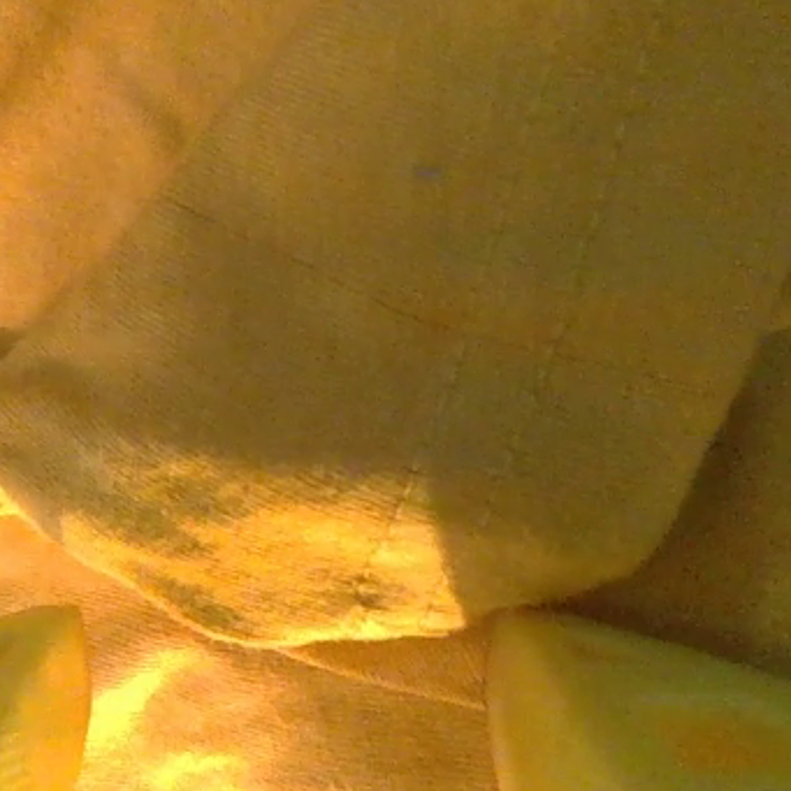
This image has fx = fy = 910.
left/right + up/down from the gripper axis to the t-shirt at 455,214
0.016 m to the right; 0.043 m up
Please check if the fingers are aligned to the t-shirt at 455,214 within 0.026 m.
no
